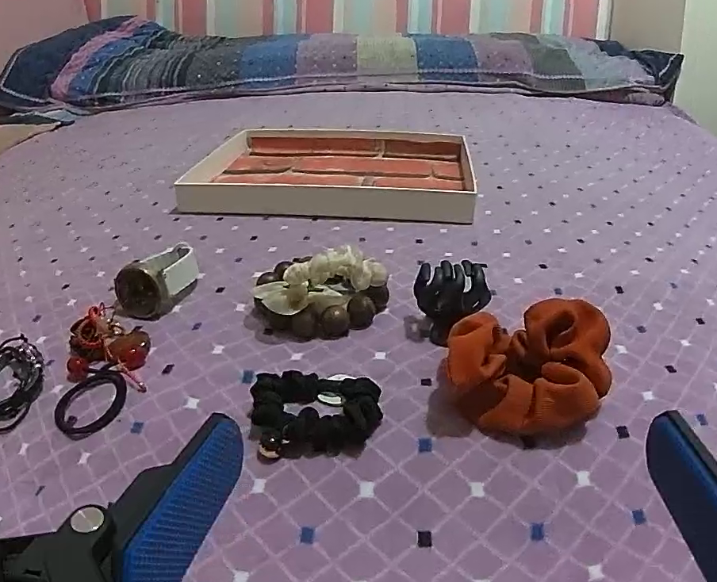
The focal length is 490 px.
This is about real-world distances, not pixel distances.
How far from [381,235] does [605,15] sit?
1818 mm

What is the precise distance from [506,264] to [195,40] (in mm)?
1677

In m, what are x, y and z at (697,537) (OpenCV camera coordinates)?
(0.064, 0.050, 0.070)

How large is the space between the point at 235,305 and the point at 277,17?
176.1 centimetres

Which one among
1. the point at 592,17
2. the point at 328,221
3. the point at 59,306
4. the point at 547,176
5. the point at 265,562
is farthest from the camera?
the point at 592,17

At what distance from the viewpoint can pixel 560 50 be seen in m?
1.289

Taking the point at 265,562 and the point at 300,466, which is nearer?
the point at 265,562

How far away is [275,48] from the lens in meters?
1.248

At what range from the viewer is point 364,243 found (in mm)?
452

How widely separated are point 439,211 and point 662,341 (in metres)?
0.260

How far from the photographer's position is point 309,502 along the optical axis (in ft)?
0.705

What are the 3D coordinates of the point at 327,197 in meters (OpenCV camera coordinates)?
(-0.033, -0.095, 0.494)

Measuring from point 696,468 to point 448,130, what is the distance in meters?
0.815

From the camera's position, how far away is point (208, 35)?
176.5 cm

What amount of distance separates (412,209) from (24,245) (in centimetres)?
44.6

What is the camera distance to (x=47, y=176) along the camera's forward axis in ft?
2.368

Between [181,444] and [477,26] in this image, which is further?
[477,26]

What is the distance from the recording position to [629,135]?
83.9 cm

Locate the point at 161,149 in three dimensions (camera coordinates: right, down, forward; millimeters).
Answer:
(-354, -242, 791)

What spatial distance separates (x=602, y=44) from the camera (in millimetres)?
1480

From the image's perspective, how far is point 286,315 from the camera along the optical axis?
32.4 cm

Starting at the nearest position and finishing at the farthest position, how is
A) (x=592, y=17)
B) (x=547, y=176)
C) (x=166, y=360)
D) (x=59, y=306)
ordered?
1. (x=166, y=360)
2. (x=59, y=306)
3. (x=547, y=176)
4. (x=592, y=17)
